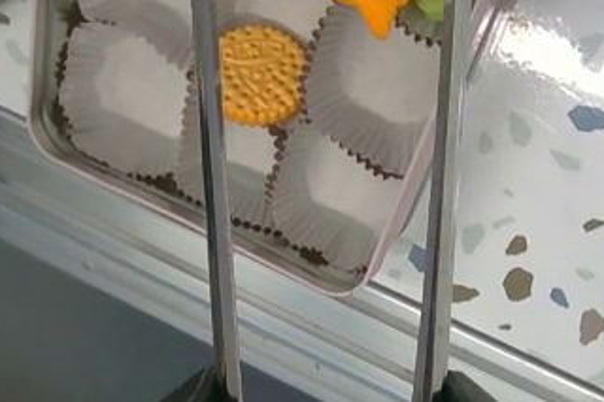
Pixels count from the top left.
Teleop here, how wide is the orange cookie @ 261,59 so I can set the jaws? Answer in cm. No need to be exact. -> 3 centimetres
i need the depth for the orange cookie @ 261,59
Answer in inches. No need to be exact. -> 13 inches
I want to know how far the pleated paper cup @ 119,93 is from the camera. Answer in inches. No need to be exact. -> 15 inches
